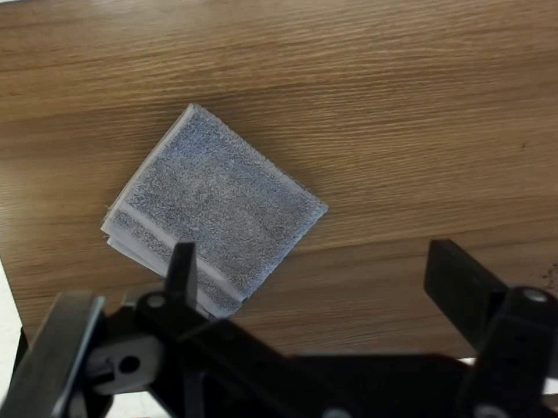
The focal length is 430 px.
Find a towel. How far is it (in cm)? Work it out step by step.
Position in the image: (208, 196)
Endpoints: (142, 164), (273, 269)
Size in the image = √((273 - 142)² + (269 - 164)²) = 168 px
Actual size ≈ 17.5 cm
Distance from the camera = focal length × actual size / size in the image = 430 × 17.5 / 168 = 44.8 cm
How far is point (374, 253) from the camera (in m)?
0.471
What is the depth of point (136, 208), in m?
0.439
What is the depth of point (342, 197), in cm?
45.1
